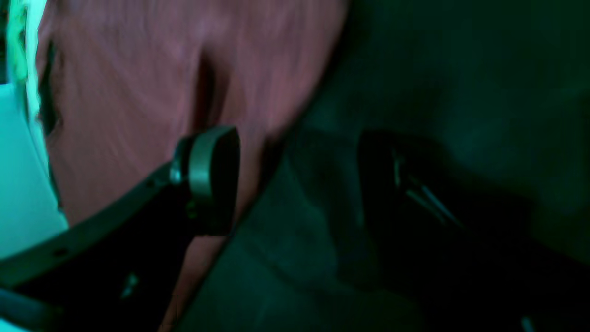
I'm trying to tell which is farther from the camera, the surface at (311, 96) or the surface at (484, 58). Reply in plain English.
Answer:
The surface at (311, 96), it's more distant.
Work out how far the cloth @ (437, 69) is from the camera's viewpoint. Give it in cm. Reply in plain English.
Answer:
Its depth is about 9.1 centimeters.
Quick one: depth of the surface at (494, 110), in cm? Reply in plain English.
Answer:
Looks like 8.4 centimeters.
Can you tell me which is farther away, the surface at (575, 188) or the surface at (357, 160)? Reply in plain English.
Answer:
The surface at (357, 160) is more distant.
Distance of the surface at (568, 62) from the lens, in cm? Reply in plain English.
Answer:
About 7.1 centimeters.
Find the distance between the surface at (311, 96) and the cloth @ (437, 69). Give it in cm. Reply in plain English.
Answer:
Roughly 5.6 centimeters.
